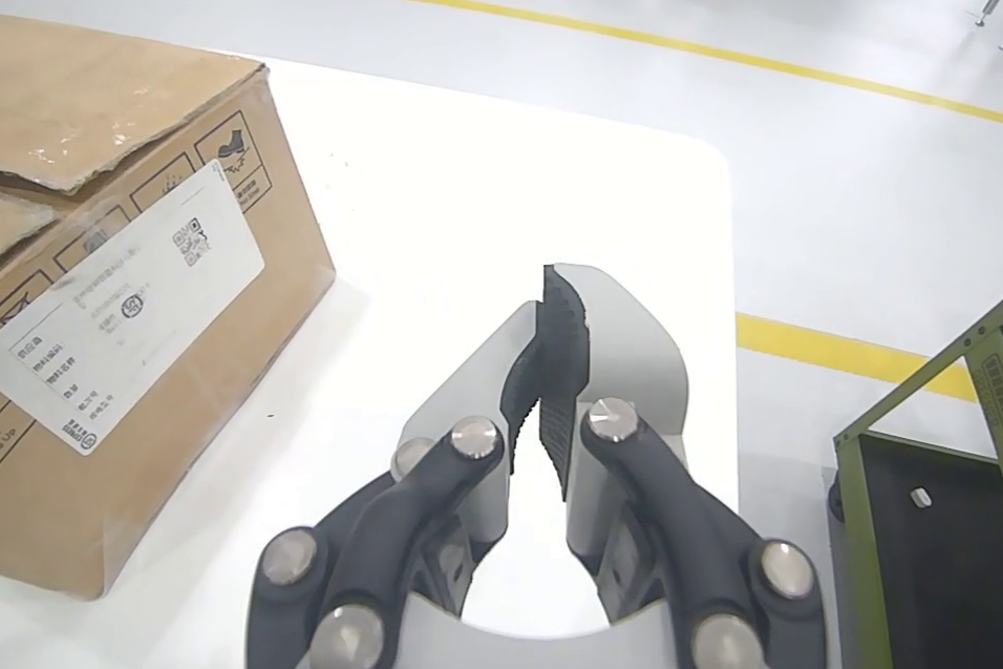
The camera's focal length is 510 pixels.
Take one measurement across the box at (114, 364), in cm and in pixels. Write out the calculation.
True size ≈ 28.4 cm
Edge pixels: (114, 36), (114, 580)
Size in pixels = 580 − 36 = 544 px
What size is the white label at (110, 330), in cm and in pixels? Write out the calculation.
True size ≈ 13.0 cm
Edge pixels: (24, 409), (242, 211)
Size in pixels = √((242 − 24)² + (409 − 211)²) = 294 px
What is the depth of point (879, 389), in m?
1.137
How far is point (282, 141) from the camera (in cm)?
28.8
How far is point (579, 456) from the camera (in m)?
0.087
